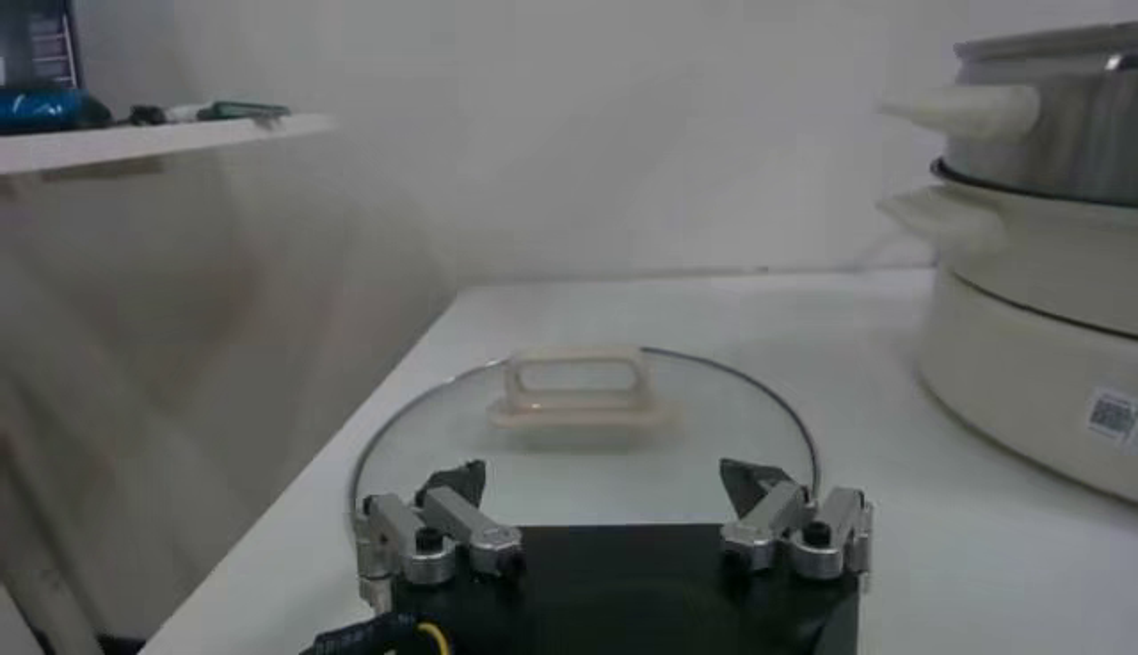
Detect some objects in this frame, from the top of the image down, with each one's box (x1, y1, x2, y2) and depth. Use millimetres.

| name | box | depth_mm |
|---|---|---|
| metal steamer pot | [880, 23, 1138, 206] | 271 |
| white electric cooker | [878, 25, 1138, 500] | 301 |
| metal steamer pot | [877, 162, 1138, 336] | 276 |
| clear glass lid | [349, 347, 820, 525] | 380 |

